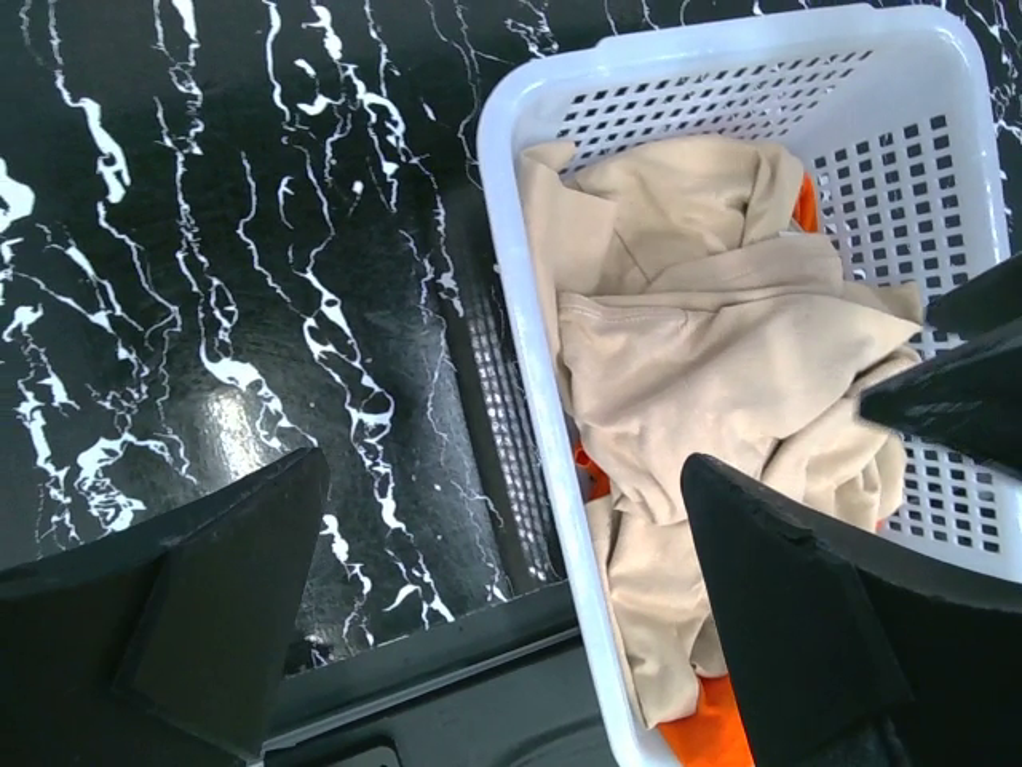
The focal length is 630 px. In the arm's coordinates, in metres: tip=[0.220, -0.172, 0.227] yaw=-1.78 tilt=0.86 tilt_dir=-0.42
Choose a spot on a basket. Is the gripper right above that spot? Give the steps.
Basket: at (874, 95)
Spot straight below the gripper: (419, 408)
Gap right in the picture ≈ 0.236 m
Gap up in the picture ≈ 0.174 m
Picture right, in the arm's axes = (cos(yaw), sin(yaw)) = (cos(-1.78), sin(-1.78)) = (-0.208, -0.978)
Picture up, in the arm's axes = (-sin(yaw), cos(yaw)) = (0.978, -0.208)
Move = gap right * picture right + gap up * picture up = 0.236 * (-0.208, -0.978) + 0.174 * (0.978, -0.208) = (0.121, -0.267) m
Goal = tip + move = (0.220, -0.172) + (0.121, -0.267) = (0.341, -0.439) m
Length of the move = sqrt(0.121^2 + (-0.267)^2) = 0.293 m
Lined up (within 0.02 m)? 0.293 >= 0.02, so no
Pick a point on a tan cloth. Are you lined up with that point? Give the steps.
Tan cloth: at (708, 331)
Spot straight below the gripper: (419, 408)
Gap right in the picture ≈ 0.137 m
Gap up in the picture ≈ 0.043 m
Picture right, in the arm's axes = (cos(yaw), sin(yaw)) = (cos(-1.78), sin(-1.78)) = (-0.208, -0.978)
Picture up, in the arm's axes = (-sin(yaw), cos(yaw)) = (0.978, -0.208)
Move = gap right * picture right + gap up * picture up = 0.137 * (-0.208, -0.978) + 0.043 * (0.978, -0.208) = (0.014, -0.143) m
Goal = tip + move = (0.220, -0.172) + (0.014, -0.143) = (0.234, -0.315) m
Length of the move = sqrt(0.014^2 + (-0.143)^2) = 0.144 m
Lined up (within 0.02 m)? 0.144 >= 0.02, so no
